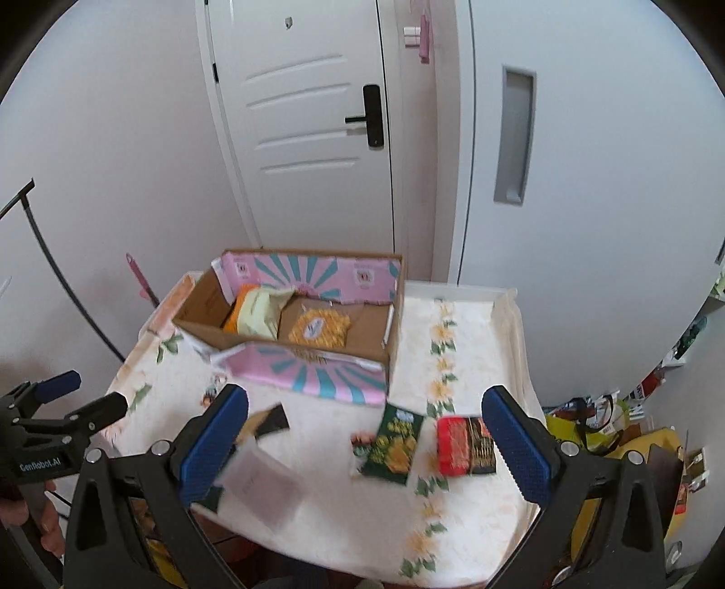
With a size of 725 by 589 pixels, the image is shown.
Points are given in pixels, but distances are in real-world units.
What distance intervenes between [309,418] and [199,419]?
273 mm

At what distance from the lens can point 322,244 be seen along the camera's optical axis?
4.658ft

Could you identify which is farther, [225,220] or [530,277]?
[225,220]

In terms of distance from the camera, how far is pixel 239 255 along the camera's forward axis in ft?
1.46

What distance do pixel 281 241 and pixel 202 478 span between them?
150.9 cm

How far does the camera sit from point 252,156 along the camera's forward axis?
43.53 inches

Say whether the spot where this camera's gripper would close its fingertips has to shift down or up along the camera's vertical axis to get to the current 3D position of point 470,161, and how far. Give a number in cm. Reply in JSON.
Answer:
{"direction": "up", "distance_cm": 23.1}

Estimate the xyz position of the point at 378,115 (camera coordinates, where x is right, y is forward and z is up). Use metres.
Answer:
(0.060, 0.889, 0.755)

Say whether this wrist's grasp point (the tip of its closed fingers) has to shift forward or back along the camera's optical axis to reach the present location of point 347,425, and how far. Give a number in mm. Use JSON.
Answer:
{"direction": "forward", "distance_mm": 191}

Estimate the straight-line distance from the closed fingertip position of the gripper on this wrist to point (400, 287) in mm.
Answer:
218

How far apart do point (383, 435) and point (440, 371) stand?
4.81 inches

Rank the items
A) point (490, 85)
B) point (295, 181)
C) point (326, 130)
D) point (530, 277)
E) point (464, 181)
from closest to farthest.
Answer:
point (490, 85) → point (464, 181) → point (530, 277) → point (326, 130) → point (295, 181)

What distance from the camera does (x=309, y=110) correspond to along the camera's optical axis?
92.2 cm

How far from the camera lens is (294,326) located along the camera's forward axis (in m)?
0.41

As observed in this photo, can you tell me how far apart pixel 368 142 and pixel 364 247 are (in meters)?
0.54

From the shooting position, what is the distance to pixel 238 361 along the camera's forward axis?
0.35m

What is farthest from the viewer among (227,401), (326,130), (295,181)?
(295,181)

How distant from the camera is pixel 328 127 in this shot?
972 mm

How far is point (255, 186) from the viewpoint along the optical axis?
4.017 ft

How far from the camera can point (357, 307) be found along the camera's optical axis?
446 millimetres

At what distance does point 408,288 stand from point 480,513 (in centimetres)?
34.2

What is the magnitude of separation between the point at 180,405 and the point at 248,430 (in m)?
0.14

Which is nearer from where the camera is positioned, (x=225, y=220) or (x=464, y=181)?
(x=464, y=181)

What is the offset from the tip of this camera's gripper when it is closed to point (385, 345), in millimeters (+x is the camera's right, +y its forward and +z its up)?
(23, 168, -1)

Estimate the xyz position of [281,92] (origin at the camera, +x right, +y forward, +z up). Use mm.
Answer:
(-342, 869, 914)

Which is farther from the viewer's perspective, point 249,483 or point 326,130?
point 326,130

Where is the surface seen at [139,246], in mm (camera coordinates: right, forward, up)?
(-829, 764, 235)
